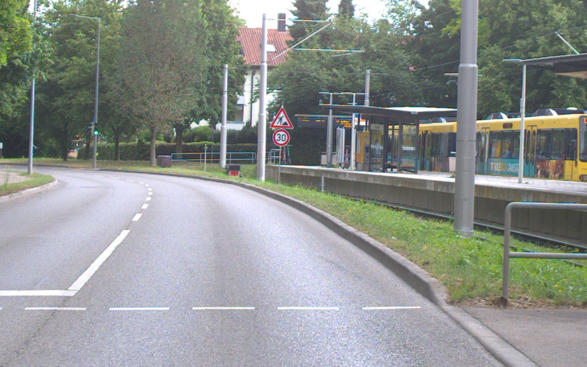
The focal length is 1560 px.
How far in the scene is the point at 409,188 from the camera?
2352 inches

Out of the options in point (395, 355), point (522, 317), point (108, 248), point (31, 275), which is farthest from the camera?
point (108, 248)

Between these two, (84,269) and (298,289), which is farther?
(84,269)

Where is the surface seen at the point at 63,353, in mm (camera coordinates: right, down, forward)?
(-1639, 1203, 11118)

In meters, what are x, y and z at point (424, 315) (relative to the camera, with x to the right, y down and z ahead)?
(1.13, 1.12, 13.41)

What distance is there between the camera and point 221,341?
1170 centimetres

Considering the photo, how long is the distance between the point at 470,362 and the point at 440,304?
321 cm

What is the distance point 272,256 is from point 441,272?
4.48 m

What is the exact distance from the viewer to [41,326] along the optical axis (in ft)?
41.0

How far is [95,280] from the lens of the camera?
1660cm

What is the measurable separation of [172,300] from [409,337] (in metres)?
3.19

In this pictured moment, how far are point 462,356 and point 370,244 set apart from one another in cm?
1048

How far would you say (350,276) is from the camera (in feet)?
57.2

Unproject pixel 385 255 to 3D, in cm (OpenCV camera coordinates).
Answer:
(115, 90, 1946)

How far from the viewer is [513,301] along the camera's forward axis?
1368 centimetres

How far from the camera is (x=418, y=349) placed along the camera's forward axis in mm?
11470

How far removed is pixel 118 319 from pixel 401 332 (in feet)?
8.05

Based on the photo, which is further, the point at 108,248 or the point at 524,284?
the point at 108,248

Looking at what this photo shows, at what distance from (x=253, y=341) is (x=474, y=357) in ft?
5.46

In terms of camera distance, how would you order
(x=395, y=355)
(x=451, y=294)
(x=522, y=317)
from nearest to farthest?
(x=395, y=355), (x=522, y=317), (x=451, y=294)

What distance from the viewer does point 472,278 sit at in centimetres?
1491

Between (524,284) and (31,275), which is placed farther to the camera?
(31,275)

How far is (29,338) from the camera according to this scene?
38.7ft
